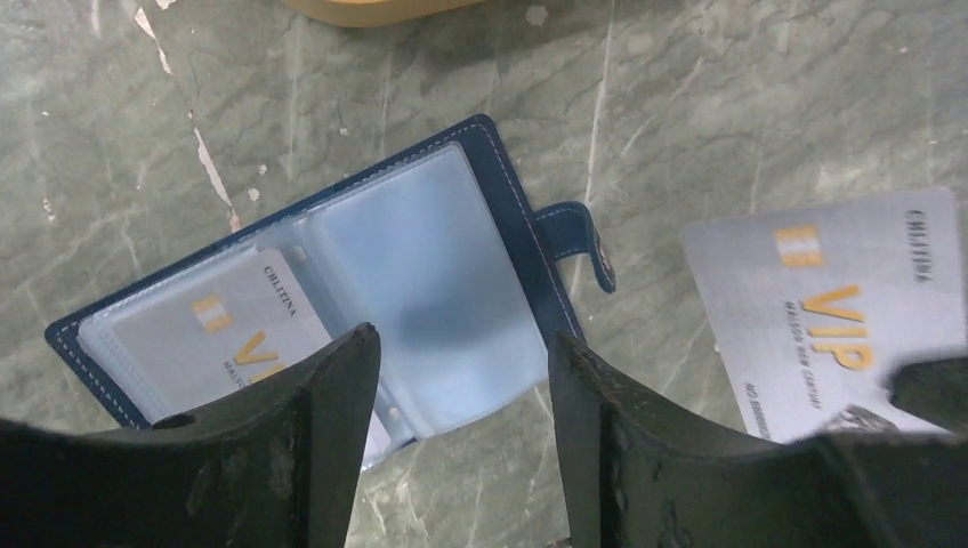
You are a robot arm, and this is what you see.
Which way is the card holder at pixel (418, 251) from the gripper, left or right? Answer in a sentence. Relative to the gripper, the card holder at pixel (418, 251) is on the left.
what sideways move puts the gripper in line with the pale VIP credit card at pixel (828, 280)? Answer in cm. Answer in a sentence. Centering the tool tip on the pale VIP credit card at pixel (828, 280) calls for a sideways translation of 8.9 cm right.
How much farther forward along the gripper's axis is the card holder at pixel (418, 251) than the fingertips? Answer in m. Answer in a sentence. Along the gripper's pointing direction, the card holder at pixel (418, 251) lies ahead of the fingertips by 0.030 m.
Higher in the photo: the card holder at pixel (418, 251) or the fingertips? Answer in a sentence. In the photo, the card holder at pixel (418, 251) appears higher than the fingertips.
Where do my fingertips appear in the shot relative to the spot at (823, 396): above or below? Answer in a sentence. The fingertips appear above the spot at (823, 396) in the shot.
